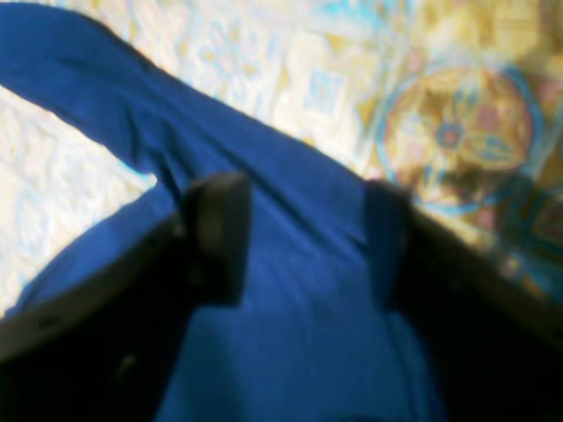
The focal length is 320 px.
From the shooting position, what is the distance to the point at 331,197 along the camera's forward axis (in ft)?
0.717

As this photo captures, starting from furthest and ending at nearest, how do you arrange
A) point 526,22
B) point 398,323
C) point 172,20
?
point 172,20, point 398,323, point 526,22

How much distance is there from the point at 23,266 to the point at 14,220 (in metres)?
0.062

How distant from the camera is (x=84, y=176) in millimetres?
359

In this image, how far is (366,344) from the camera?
216mm

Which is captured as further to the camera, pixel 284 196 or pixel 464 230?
pixel 284 196

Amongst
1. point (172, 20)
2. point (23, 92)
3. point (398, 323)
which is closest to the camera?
point (398, 323)

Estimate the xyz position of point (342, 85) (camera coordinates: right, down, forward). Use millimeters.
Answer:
(40, -82, 208)

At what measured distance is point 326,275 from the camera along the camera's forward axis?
0.226m

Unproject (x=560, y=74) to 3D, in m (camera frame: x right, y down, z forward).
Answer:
(0.140, -0.069, 0.152)

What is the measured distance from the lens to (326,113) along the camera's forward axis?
0.707 ft

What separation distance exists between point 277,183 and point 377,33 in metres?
0.117

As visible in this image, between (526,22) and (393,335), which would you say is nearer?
(526,22)

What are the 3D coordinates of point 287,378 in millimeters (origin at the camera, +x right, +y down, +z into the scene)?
(5, 132, 251)

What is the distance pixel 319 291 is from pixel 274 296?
0.040 meters

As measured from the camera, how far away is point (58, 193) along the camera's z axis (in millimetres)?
386

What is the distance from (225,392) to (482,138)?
280 mm

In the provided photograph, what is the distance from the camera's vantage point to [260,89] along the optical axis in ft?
0.787

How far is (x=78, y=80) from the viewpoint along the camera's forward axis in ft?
1.143

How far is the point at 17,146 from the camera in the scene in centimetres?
42.4

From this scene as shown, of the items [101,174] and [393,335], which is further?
[101,174]

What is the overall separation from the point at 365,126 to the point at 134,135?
0.735 ft

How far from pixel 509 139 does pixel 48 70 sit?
452mm
